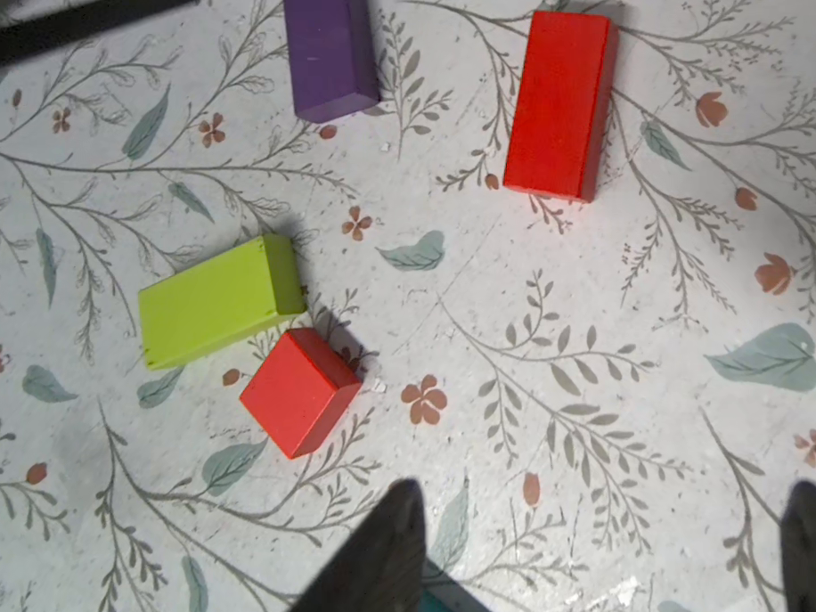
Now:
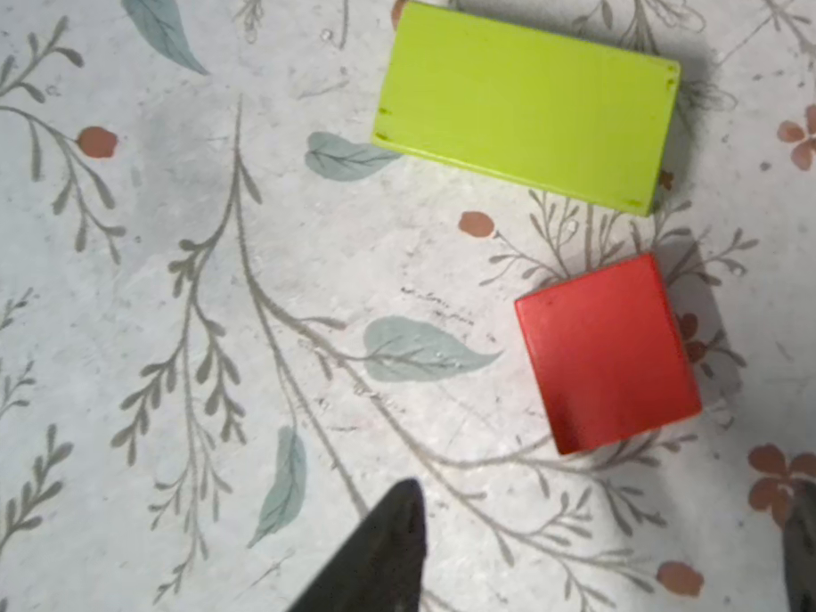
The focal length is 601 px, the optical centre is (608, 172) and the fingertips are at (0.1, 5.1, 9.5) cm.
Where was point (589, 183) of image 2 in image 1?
[248, 317]
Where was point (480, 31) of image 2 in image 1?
[181, 279]
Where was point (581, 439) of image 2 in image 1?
[306, 450]
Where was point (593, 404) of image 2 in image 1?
[303, 427]
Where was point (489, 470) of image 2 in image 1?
[289, 502]
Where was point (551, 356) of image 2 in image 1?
[270, 417]
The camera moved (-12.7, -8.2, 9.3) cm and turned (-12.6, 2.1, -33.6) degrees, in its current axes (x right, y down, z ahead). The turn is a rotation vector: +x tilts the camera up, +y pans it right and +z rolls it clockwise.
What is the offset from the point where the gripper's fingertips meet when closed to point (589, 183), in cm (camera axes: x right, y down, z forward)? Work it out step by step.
Match in image 1: (248, 317)
Lens distortion: small
With the camera's turn undone = (248, 317) rotated by (12.6, -2.1, 33.6) degrees = (232, -44)
Disparity in x = 232 - 589 = -357 px
Pixels from centre = 232 - 608 = -376 px
Depth = (focal length × move right - pixels from centre × move ahead) / disparity = (601 × (-12.7) - (-376) × 9.3) / (-357) = (-7632.7 - (-3496.8)) / (-357) = -4135.9 / (-357) = 11.6 cm
Right of the camera = (x - centre x) × depth / focal length = (589 - 608) × 11.6 / 601 = -0.4 cm
Down from the camera = (y - centre y) × depth / focal length = (183 - 172) × 11.6 / 601 = 0.2 cm
Offset = (right, down, depth) - fingertips = (-0.4, 0.2, 11.6) - (0.1, 5.1, 9.5) = (-0.5, -4.9, 2.1) cm
Would closing now pinch that exact spot? no
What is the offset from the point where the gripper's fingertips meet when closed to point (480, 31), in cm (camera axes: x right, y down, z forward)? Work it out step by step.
Match in image 1: (181, 279)
Lens distortion: small
With the camera's turn undone = (181, 279) rotated by (12.6, -2.1, 33.6) degrees = (186, -121)
Disparity in x = 186 - 480 = -294 px
Pixels from centre = 186 - 608 = -422 px
Depth = (focal length × move right - pixels from centre × move ahead) / disparity = (601 × (-12.7) - (-422) × 9.3) / (-294) = (-7632.7 - (-3924.6)) / (-294) = -3708.1 / (-294) = 12.6 cm
Right of the camera ≈ -2.7 cm
Down from the camera ≈ -2.8 cm
Offset = (right, down, depth) - fingertips = (-2.7, -2.8, 12.6) - (0.1, 5.1, 9.5) = (-2.8, -7.9, 3.1) cm
Would closing now pinch that exact spot? no
